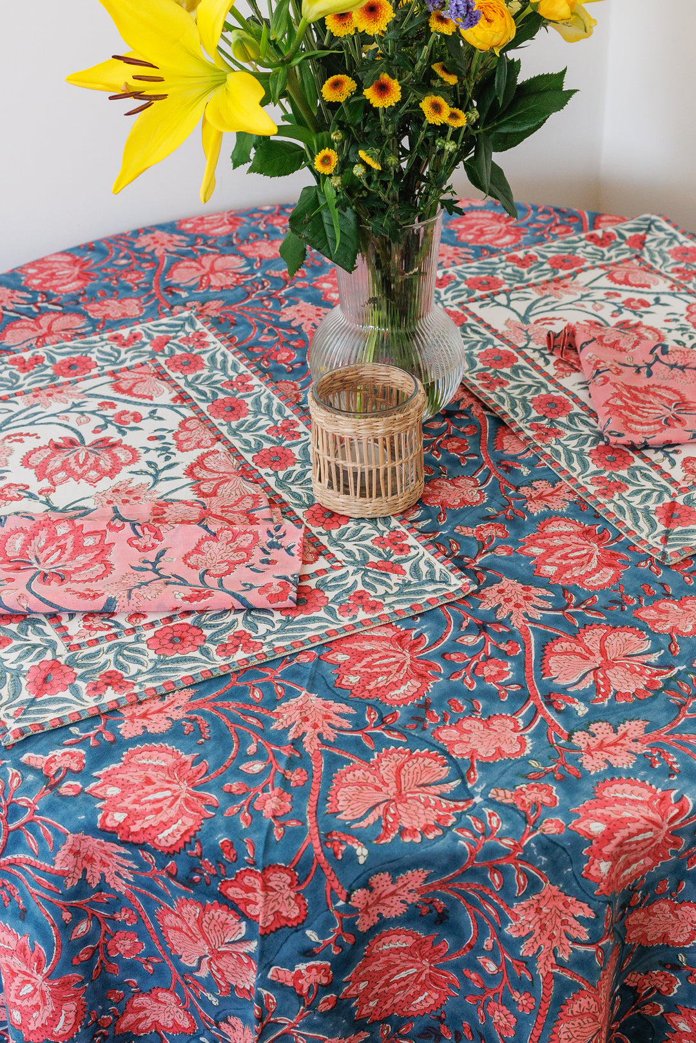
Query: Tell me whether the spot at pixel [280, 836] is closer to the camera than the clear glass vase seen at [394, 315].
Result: yes
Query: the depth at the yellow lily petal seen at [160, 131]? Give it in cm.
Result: Roughly 121.0 cm from the viewpoint.
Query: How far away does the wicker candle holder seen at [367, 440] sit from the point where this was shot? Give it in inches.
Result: Roughly 51.0 in from the viewpoint.
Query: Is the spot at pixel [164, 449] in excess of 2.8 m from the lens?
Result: no
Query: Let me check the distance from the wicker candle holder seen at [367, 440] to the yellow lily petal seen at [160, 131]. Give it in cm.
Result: approx 31.1 cm
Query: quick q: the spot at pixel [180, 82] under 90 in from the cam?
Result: yes
